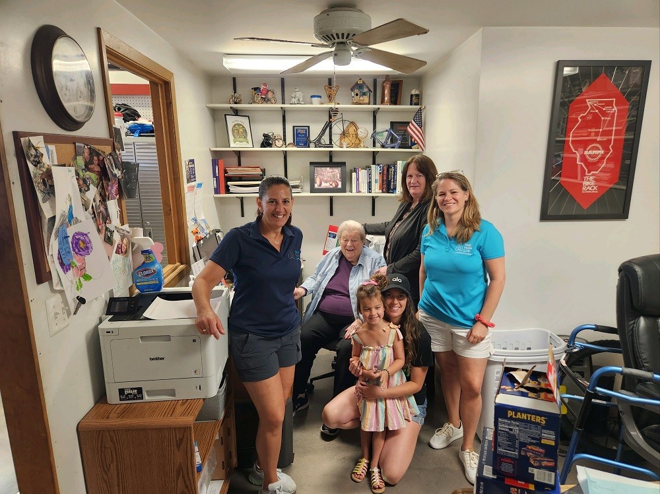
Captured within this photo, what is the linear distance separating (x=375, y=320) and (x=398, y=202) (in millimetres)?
2264

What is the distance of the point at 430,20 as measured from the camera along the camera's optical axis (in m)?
2.29

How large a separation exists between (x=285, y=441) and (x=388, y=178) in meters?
2.50

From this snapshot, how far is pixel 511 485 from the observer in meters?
1.22

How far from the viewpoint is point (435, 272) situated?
2105 millimetres

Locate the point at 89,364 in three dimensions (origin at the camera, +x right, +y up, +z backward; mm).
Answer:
(-929, -454, -1575)

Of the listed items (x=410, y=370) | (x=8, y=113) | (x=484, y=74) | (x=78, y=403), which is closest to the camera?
(x=8, y=113)

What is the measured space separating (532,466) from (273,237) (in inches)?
49.1

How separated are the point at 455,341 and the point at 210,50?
2.48m

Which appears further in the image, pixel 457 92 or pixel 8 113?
pixel 457 92

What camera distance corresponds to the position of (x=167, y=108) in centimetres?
267

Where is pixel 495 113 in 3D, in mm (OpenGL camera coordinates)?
(1028, 829, -2535)

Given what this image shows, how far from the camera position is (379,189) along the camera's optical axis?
3.86 meters

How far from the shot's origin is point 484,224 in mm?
2061

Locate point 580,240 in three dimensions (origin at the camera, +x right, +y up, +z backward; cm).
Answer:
(167, 4, -272)

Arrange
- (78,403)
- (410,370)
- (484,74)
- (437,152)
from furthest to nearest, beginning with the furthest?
(437,152), (484,74), (410,370), (78,403)

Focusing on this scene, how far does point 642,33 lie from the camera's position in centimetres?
248

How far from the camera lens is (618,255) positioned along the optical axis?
2.76m

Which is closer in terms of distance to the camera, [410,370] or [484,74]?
[410,370]

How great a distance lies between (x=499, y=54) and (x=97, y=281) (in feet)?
8.16

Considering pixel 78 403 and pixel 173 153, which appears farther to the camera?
pixel 173 153

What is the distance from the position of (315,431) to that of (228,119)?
272 cm

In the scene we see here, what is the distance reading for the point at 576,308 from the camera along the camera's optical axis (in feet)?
9.24
